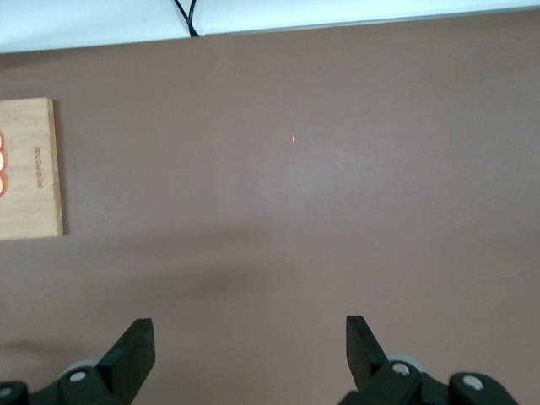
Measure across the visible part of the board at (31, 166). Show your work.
Physical span ≈ 23.7 cm
Endpoints: (31, 99), (31, 237)
Apparent span = 237 - 99 = 138 px
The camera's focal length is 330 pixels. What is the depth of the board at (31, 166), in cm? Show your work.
Distance from the camera = focal length * physical span / apparent span = 330 * 23.7 / 138 = 56.7 cm
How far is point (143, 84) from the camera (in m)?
0.567
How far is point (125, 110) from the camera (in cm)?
56.8
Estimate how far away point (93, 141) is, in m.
0.569
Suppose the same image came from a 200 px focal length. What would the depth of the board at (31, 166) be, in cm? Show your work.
Distance from the camera = focal length * physical span / apparent span = 200 * 23.7 / 138 = 34.3 cm
